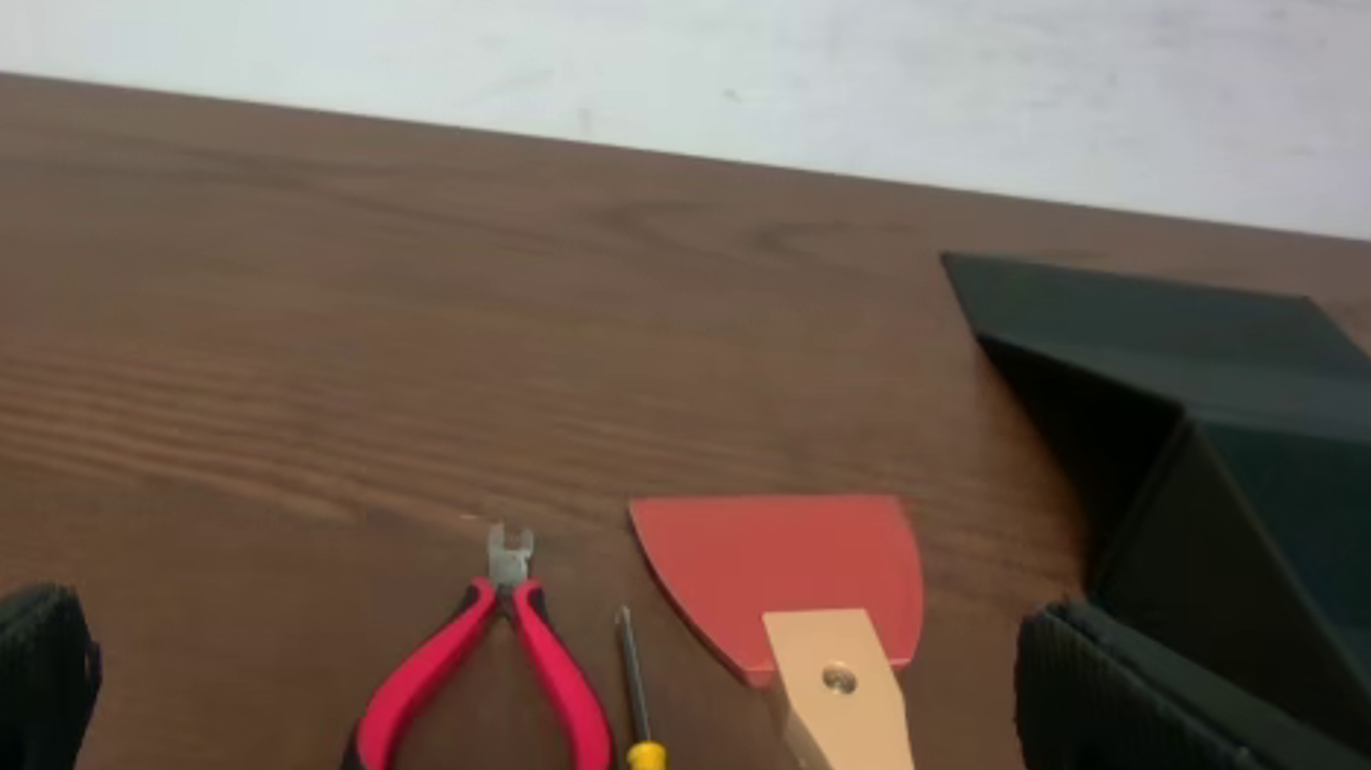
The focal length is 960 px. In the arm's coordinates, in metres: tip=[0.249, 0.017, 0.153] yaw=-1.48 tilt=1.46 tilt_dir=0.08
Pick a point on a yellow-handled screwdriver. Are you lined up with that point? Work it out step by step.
Yellow-handled screwdriver: pixel (648, 762)
Where the gripper would land if lowered straight down: below the image
Offset right in the image ~ 0.035 m
Offset up in the image ~ 0.086 m
Image right, in the arm's axes = (cos(yaw), sin(yaw)) = (cos(-1.48), sin(-1.48)) = (0.091, -0.996)
Image up, in the arm's axes = (-sin(yaw), cos(yaw)) = (0.996, 0.091)
Move = offset right * image right + offset up * image up = 0.035 * (0.091, -0.996) + 0.086 * (0.996, 0.091) = (0.089, -0.027) m
New position = tip + move = (0.249, 0.017) + (0.089, -0.027) = (0.338, -0.010) m
Length of the move = sqrt(0.089**2 + (-0.027)**2) = 0.093 m
Lined up (within 0.02 m)? 0.093 >= 0.02, so no
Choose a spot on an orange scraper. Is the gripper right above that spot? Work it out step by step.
Orange scraper: pixel (783, 572)
Where the gripper would land if lowered straight down: below the image
Offset right in the image ~ 0.084 m
Offset up in the image ~ 0.154 m
Image right, in the arm's axes = (cos(yaw), sin(yaw)) = (cos(-1.48), sin(-1.48)) = (0.091, -0.996)
Image up, in the arm's axes = (-sin(yaw), cos(yaw)) = (0.996, 0.091)
Move = offset right * image right + offset up * image up = 0.084 * (0.091, -0.996) + 0.154 * (0.996, 0.091) = (0.161, -0.070) m
New position = tip + move = (0.249, 0.017) + (0.161, -0.070) = (0.410, -0.053) m
Length of the move = sqrt(0.161**2 + (-0.070)**2) = 0.176 m
Lined up (within 0.02 m)? 0.176 >= 0.02, so no
